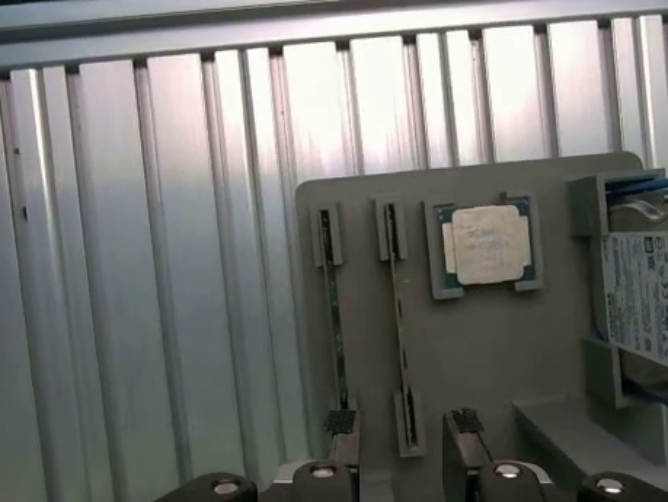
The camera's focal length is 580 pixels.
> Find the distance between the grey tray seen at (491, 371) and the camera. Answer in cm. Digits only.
33.2
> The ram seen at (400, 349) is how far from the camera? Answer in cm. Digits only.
32.4
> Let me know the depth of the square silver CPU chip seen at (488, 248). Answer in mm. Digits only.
319
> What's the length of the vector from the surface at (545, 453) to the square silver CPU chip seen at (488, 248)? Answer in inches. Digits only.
5.0
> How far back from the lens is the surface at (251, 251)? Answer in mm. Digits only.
345
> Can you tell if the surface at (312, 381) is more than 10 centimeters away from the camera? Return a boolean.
true
